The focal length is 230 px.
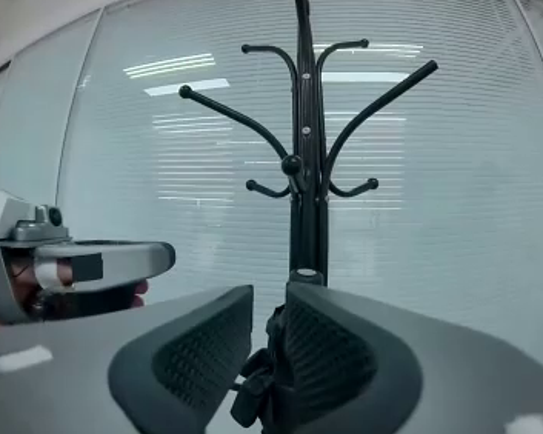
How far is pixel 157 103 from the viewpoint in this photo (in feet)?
2.773

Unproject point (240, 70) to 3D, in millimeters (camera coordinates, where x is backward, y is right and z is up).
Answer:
(-785, -124, 567)

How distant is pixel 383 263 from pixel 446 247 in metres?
0.224

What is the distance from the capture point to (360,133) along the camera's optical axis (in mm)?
706

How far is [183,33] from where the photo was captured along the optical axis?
82.5 centimetres

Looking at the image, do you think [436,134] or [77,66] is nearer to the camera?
[436,134]

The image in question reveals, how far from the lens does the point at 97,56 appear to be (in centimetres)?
91.8

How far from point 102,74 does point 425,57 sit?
59.61 inches

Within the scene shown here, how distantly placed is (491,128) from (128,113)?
148.7 cm

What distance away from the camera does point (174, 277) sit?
0.842m

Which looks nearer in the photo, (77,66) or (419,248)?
(419,248)

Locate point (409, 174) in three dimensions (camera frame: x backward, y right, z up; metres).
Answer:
(-0.681, 0.452, 0.126)

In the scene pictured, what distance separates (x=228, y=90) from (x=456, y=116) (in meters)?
0.857

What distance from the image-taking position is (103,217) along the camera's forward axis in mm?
900

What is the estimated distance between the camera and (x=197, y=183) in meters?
0.817

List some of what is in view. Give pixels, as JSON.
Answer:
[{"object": "rack", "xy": [308, 170]}, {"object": "umbrella", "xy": [256, 379]}]

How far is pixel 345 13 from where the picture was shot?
0.697m
